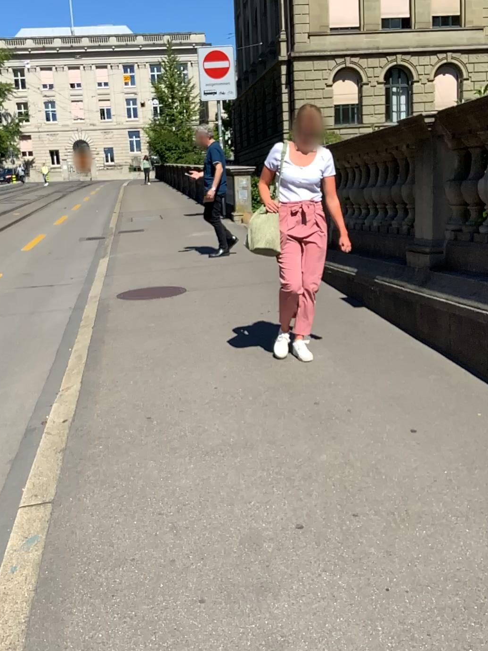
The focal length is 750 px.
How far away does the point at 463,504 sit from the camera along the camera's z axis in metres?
2.90

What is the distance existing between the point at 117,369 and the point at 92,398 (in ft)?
1.70

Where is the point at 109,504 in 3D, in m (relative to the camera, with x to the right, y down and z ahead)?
(-0.55, 0.74, 3.12)

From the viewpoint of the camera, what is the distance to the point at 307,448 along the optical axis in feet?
11.7

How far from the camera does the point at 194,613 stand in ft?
7.63

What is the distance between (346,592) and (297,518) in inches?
20.7

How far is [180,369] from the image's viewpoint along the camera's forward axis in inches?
194

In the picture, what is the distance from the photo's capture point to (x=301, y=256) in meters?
4.88

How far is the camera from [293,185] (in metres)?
4.86

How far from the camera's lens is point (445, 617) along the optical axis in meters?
2.22

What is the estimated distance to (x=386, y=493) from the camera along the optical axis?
9.93 feet

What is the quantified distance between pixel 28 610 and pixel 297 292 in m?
2.96

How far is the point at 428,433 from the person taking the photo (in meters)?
3.61

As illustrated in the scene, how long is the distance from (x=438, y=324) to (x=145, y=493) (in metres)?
2.50

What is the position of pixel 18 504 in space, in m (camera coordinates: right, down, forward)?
(-0.96, 0.76, 3.19)

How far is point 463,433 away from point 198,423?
1.34m

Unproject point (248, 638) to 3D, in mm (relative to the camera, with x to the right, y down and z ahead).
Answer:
(11, 910, 2192)
